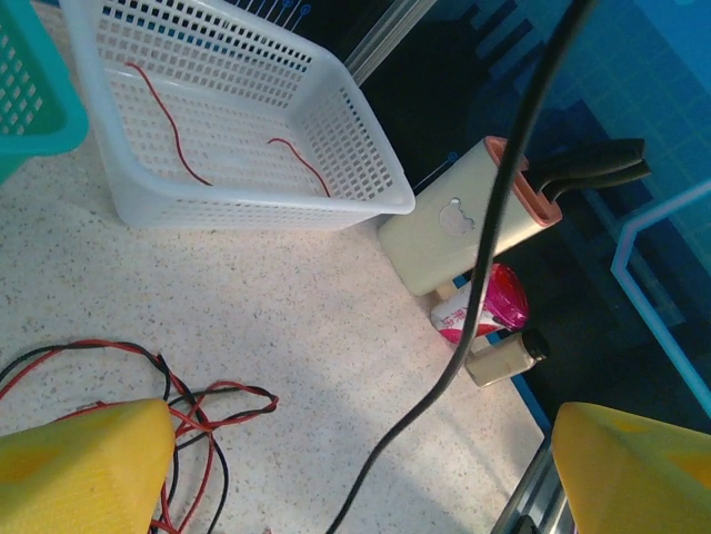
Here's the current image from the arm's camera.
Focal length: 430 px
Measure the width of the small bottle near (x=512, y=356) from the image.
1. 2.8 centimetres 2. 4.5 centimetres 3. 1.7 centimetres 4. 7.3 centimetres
2.
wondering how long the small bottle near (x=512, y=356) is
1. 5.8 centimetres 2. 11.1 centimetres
2.
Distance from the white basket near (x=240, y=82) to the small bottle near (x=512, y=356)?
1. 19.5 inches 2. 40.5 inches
1.
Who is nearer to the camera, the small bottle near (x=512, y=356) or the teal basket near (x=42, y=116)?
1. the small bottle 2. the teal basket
2.
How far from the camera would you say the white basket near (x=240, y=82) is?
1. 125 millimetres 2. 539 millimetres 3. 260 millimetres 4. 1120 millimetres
2.
